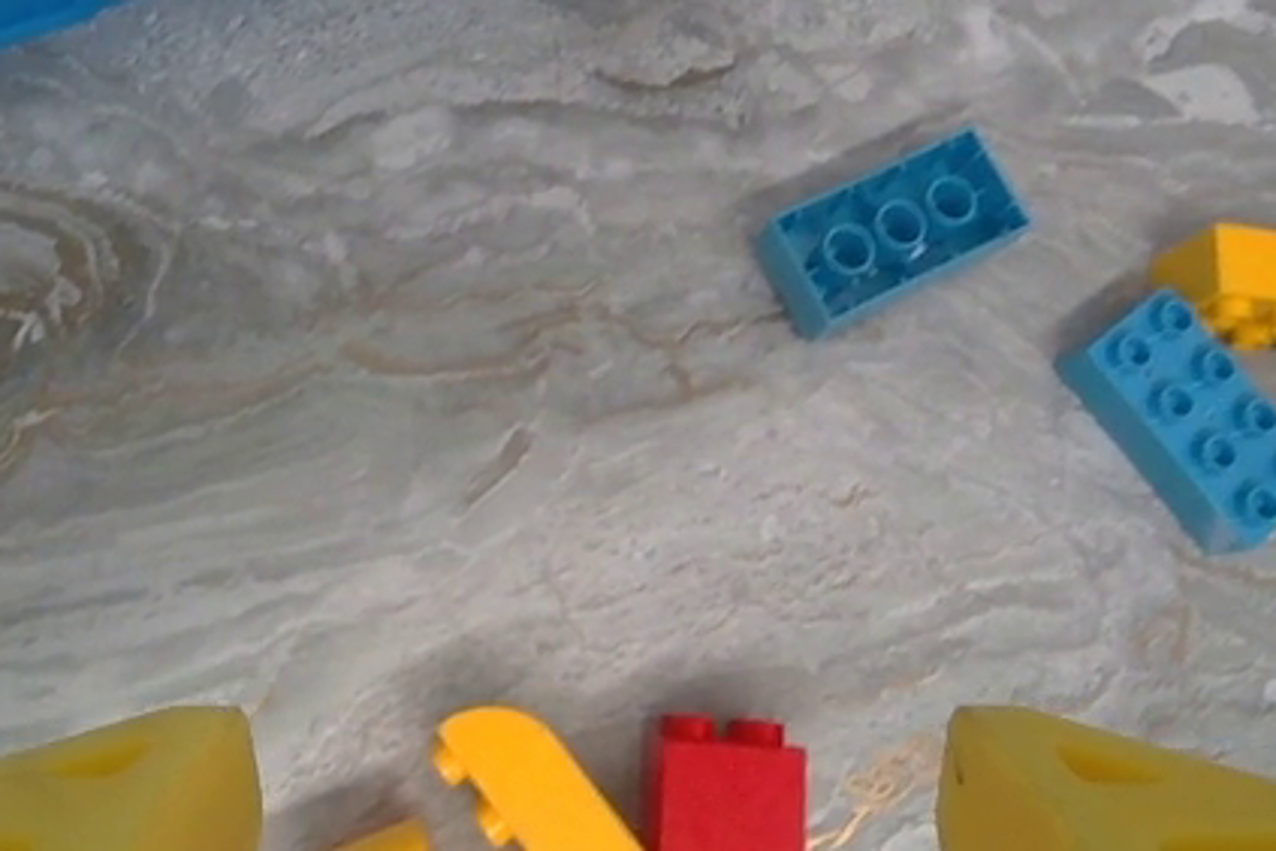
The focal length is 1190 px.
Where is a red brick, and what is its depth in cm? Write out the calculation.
Position in the image: (731, 822)
Opposite edges: (647, 826), (803, 826)
Size in the image = 803 − 647 = 156 px
True size ≈ 3.3 cm
Distance from the camera = focal length × true size / size in the image = 1190 × 3.3 / 156 = 25.2 cm
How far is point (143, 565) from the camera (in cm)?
28.2
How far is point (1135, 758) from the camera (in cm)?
7.9
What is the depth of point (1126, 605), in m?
0.30
